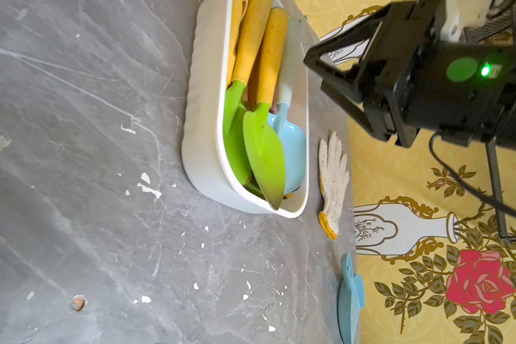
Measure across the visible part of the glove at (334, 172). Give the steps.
Physical span ~ 23.2 cm
Edges: (334, 131), (334, 239)
Span in pixels = 239 - 131 = 108 px
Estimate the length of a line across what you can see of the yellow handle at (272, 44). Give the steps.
Physical span ~ 9.9 cm
Edges: (262, 102), (279, 7)
Span in pixels = sqrt((279 - 262)**2 + (102 - 7)**2) = 97 px
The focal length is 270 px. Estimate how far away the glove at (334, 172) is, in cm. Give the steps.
Distance = focal length * physical span / span in pixels = 270 * 23.2 / 108 = 58.0 cm
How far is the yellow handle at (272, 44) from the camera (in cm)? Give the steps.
Distance = focal length * physical span / span in pixels = 270 * 9.9 / 97 = 27.6 cm
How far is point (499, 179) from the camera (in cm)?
55.5
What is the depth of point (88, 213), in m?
0.191
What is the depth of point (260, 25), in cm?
27.6
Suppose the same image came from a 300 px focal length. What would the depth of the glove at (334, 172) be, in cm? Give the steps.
Distance = focal length * physical span / span in pixels = 300 * 23.2 / 108 = 64.4 cm
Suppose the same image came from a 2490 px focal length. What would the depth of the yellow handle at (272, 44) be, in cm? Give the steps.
Distance = focal length * physical span / span in pixels = 2490 * 9.9 / 97 = 254.1 cm
